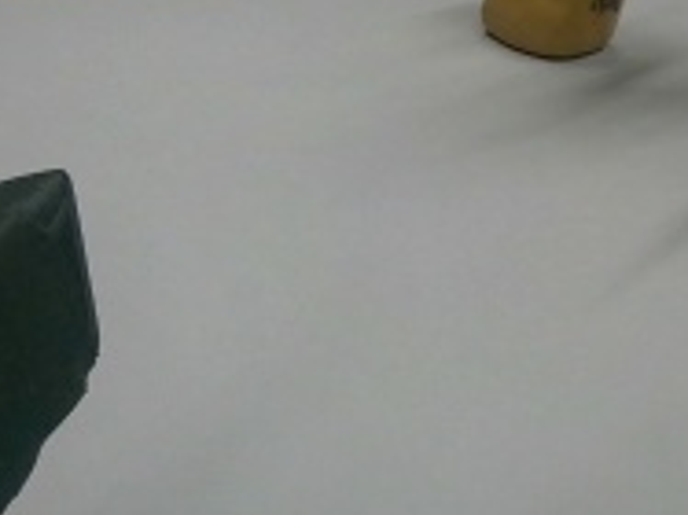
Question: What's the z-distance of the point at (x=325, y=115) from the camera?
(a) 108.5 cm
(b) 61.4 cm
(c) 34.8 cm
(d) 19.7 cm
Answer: c

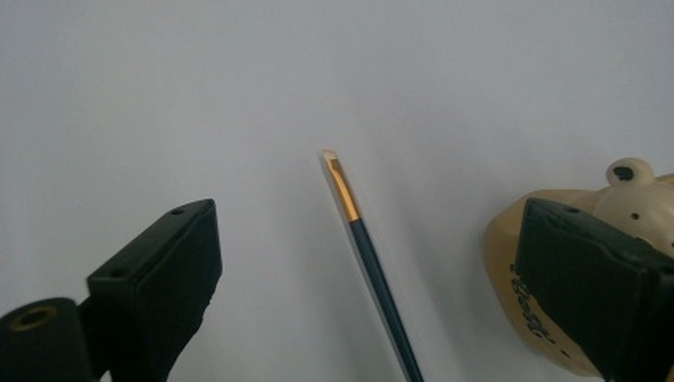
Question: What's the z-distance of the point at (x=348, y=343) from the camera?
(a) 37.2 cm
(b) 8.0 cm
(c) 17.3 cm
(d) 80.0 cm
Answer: c

